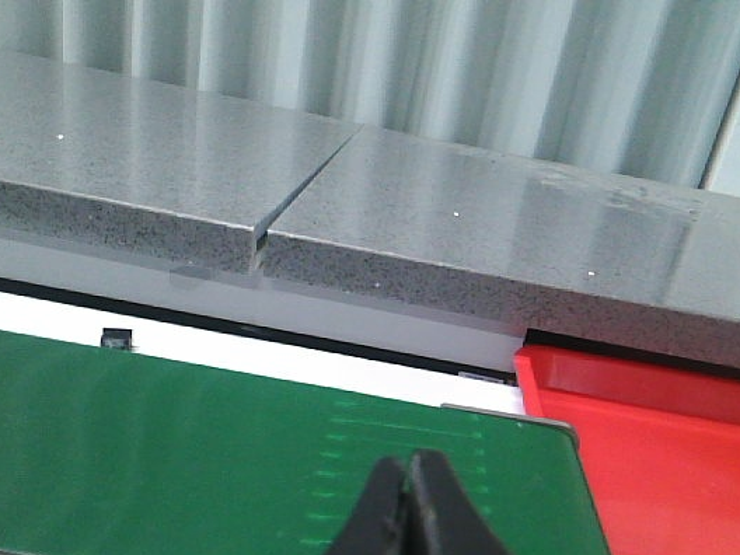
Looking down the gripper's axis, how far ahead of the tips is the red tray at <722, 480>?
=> ~32.6 cm.
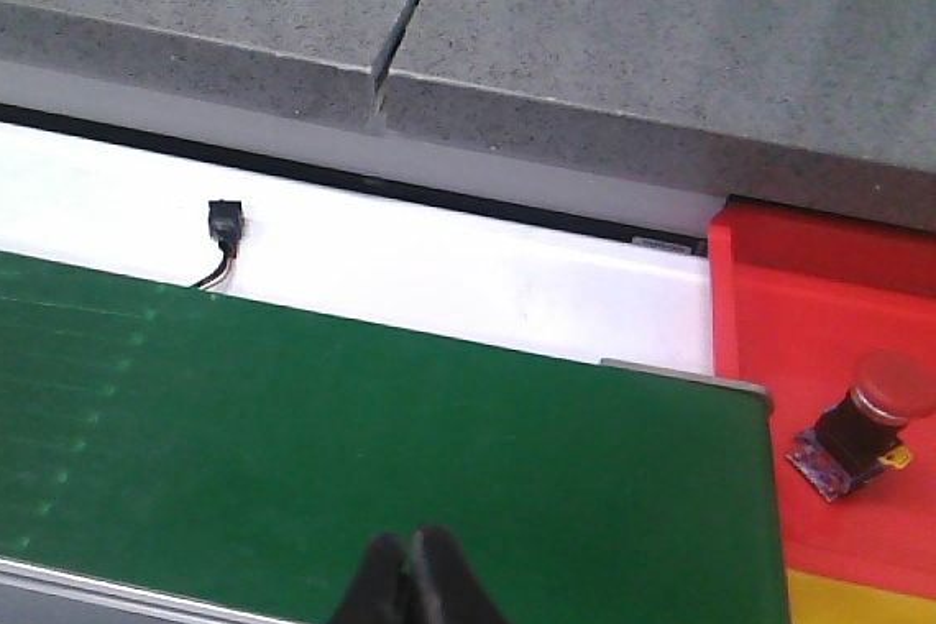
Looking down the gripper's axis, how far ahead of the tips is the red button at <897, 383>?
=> ~24.6 cm.
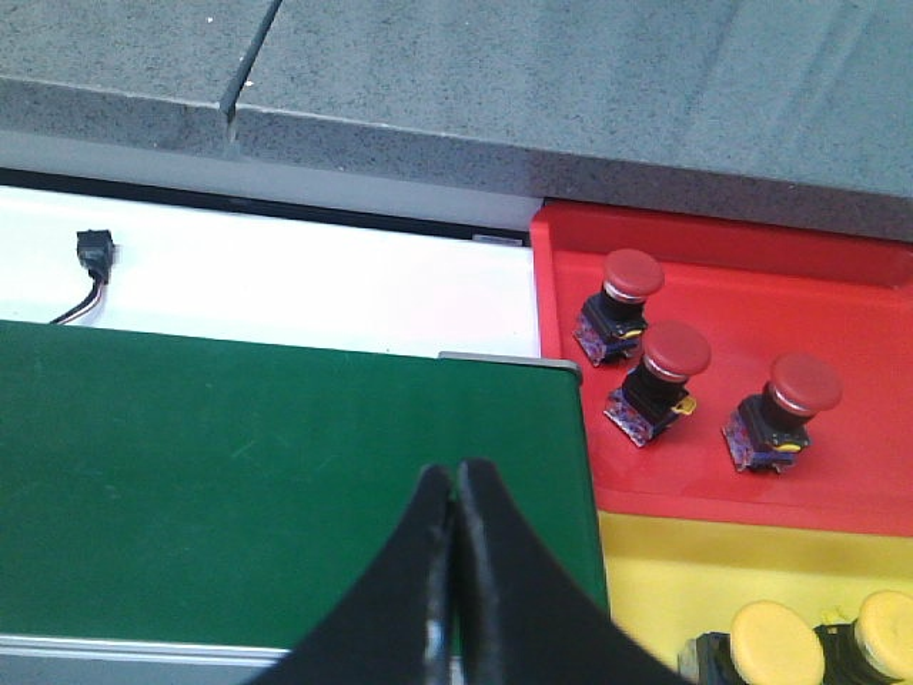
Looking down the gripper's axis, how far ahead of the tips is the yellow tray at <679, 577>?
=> ~21.0 cm.
